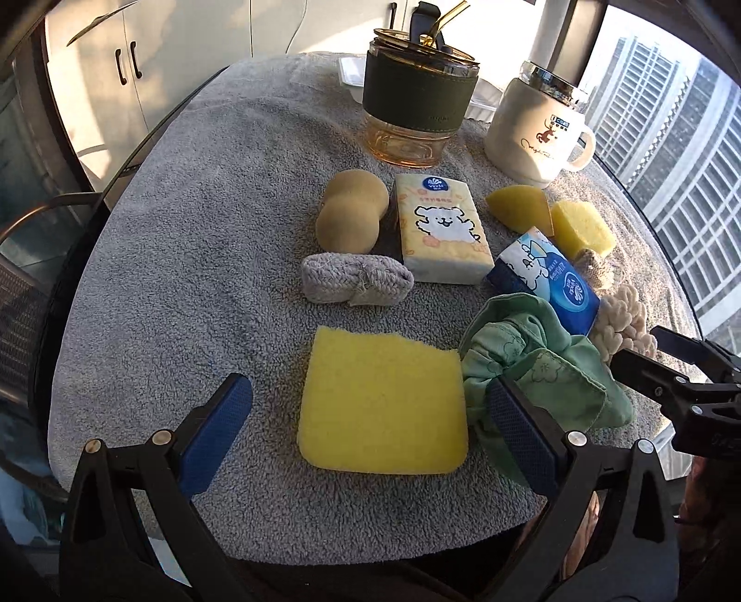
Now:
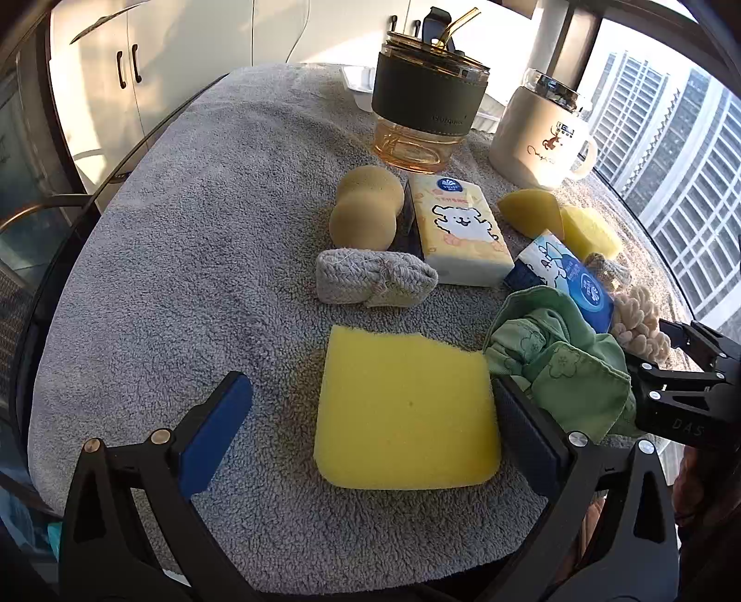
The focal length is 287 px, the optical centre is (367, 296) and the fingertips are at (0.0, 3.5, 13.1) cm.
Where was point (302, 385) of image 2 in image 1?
[290, 376]
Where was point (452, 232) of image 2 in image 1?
[432, 233]
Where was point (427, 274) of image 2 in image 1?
[404, 276]
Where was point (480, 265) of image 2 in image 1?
[458, 266]
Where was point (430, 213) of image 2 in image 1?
[412, 214]
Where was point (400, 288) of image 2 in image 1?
[378, 290]
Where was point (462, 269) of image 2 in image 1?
[441, 270]
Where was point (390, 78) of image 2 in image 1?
[377, 77]
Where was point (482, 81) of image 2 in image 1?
[471, 77]
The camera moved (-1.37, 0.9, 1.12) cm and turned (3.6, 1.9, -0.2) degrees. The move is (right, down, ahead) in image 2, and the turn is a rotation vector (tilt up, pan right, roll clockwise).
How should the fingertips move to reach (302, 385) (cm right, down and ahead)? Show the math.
Same point in image 1: (290, 376)
Lens distortion: small
Without the rotation = (290, 376) rotated by (-3.6, -1.9, 0.2) degrees = (278, 396)
Disparity in x = 278 - 302 = -24 px
Pixels from centre = 278 - 367 = -89 px
Depth = (focal length × move right - pixels from centre × move ahead) / disparity = (287 × (-1.37) - (-89) × 1.12) / (-24) = (-393.19 - (-99.68)) / (-24) = -293.51 / (-24) = 12.2 cm
Right of the camera ≈ -2.9 cm
Down from the camera ≈ 4.0 cm
From the fingertips = (right, down, depth) - fingertips = (-2.9, 4.0, 12.2) - (0.0, 3.5, 13.1) = (-2.9, 0.5, -0.9) cm
Would the fingertips close on that exact spot? maybe
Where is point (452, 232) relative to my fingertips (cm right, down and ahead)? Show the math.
Same point in image 1: (432, 233)
Lens distortion: too large to triangulate
Estimated depth ≈ 14.3 cm
Right of the camera ≈ 4.5 cm
Down from the camera ≈ -3.4 cm
From the fingertips = (right, down, depth) - fingertips = (4.5, -3.4, 14.3) - (0.0, 3.5, 13.1) = (4.5, -6.9, 1.2) cm
Would the fingertips close on that exact spot? no
